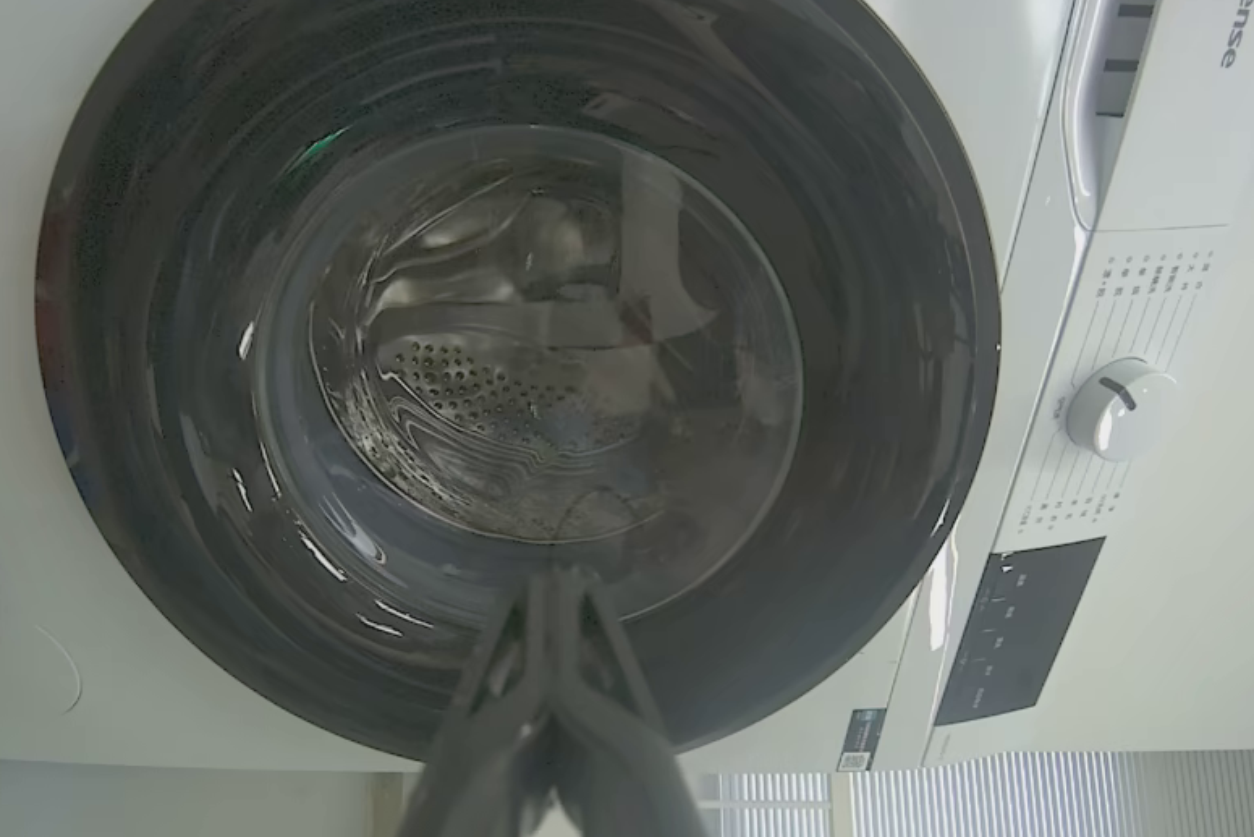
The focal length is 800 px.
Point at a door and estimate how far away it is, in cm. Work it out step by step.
Pixel: (884, 300)
Edge pixels: (42, 367), (995, 367)
Apparent span = 995 - 42 = 953 px
Physical span ~ 49.6 cm
Distance from the camera = focal length * physical span / apparent span = 800 * 49.6 / 953 = 41.6 cm
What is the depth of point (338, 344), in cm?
48.7
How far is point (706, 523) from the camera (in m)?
0.508
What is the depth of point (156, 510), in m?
0.457
